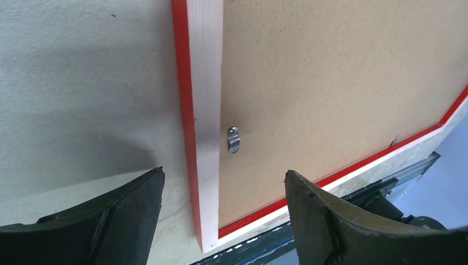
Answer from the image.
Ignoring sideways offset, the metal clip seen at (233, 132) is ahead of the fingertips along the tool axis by 3 centimeters.
